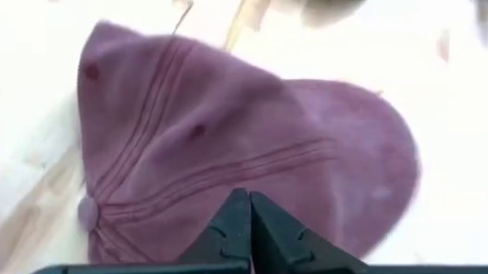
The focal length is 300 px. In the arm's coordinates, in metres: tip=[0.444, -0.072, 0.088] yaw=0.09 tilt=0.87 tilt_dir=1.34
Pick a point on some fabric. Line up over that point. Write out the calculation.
Fabric: at (200, 126)
Spot straight below the gripper: (198, 237)
Error right in the image ≈ -0.014 m
Error up in the image ≈ 0.041 m
Image right, in the arm's axes = (cos(yaw), sin(yaw)) = (cos(0.09), sin(0.09)) = (0.996, 0.090)
Image up, in the arm's axes = (-sin(yaw), cos(yaw)) = (-0.090, 0.996)
Move = error right × image right + error up × image up = -0.014 × (0.996, 0.090) + 0.041 × (-0.090, 0.996) = (-0.018, 0.040) m
New position = tip + move = (0.444, -0.072) + (-0.018, 0.040) = (0.426, -0.032) m
Distance to move = √((-0.018)² + 0.040²) = 0.044 m
Already lined up (within 0.02 m)? 0.044 ≥ 0.02, so no
